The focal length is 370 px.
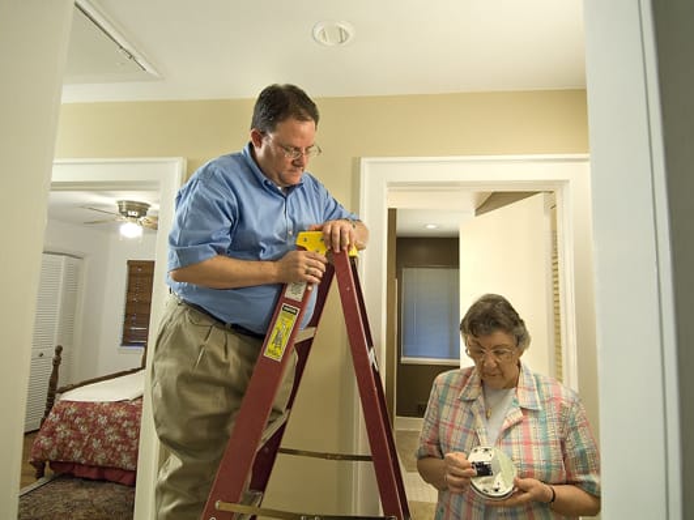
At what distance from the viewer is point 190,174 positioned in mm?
1721

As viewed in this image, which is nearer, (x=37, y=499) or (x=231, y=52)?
(x=231, y=52)

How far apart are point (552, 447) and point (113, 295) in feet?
21.1

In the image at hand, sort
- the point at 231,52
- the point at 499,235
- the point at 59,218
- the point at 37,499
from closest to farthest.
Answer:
the point at 231,52, the point at 499,235, the point at 37,499, the point at 59,218

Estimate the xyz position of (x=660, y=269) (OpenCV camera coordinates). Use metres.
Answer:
(0.29, 0.01, 0.35)

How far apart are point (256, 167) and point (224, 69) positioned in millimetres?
696

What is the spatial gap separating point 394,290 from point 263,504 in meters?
2.64

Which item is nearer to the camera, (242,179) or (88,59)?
(242,179)

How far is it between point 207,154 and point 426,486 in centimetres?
328

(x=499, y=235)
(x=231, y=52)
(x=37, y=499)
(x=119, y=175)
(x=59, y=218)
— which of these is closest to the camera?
(x=231, y=52)

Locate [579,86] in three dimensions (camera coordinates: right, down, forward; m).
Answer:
(0.99, -0.73, 1.60)

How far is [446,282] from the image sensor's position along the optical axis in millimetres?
5664

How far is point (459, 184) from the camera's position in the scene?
164 cm

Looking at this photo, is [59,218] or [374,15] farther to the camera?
[59,218]

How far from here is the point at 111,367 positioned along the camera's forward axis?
5.69 meters

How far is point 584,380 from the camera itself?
1490 millimetres

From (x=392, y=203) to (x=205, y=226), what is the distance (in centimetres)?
238

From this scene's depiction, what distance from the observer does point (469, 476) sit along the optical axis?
3.54 feet

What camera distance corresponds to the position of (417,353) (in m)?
5.59

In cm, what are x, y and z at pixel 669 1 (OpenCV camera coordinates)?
(30, -24, 36)

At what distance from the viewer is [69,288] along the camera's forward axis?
17.9 feet

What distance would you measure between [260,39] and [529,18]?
94cm

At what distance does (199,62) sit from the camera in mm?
1506
